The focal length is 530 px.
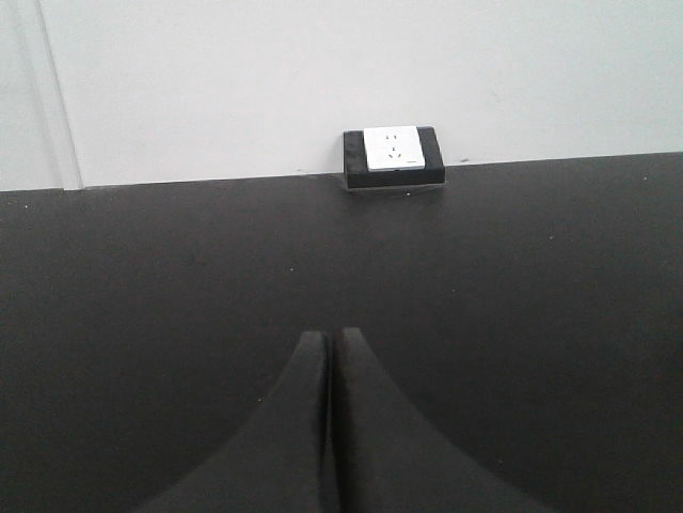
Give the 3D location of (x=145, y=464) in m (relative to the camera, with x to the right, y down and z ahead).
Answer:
(-0.107, 0.134, 0.309)

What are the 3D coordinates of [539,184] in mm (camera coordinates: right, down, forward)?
(299, -70, 762)

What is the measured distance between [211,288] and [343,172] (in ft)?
1.24

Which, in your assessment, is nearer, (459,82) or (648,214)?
(648,214)

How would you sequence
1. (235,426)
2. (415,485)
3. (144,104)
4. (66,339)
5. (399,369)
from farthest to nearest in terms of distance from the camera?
(144,104) → (66,339) → (399,369) → (235,426) → (415,485)

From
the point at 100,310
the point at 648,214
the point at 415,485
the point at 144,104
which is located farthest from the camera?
the point at 144,104

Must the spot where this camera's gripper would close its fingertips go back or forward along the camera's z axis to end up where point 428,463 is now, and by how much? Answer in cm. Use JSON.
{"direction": "back", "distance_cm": 5.2}

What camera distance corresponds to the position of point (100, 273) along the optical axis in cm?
54.3

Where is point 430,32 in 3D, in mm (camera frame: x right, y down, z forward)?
(149, -298, 791)

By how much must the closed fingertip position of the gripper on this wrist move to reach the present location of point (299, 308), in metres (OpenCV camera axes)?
(-0.028, 0.036, 0.346)

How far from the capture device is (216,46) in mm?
779

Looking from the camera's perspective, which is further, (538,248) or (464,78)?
(464,78)

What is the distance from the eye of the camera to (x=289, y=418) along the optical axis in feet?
0.26

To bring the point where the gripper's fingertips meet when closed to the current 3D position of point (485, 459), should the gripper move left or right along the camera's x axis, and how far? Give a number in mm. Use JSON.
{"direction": "right", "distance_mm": 88}

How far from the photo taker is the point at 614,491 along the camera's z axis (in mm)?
281

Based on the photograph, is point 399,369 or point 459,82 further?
point 459,82

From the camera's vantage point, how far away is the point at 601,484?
0.936 ft

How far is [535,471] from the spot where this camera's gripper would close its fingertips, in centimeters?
23.2

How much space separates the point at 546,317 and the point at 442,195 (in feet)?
1.06

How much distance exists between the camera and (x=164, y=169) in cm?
84.9

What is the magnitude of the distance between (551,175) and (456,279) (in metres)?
0.38

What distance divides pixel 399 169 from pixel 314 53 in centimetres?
21.5

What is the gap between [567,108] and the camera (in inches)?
33.67

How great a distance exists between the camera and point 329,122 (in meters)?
0.84

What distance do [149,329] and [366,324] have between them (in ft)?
0.59

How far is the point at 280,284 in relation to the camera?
0.51 m

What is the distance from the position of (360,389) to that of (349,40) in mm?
767
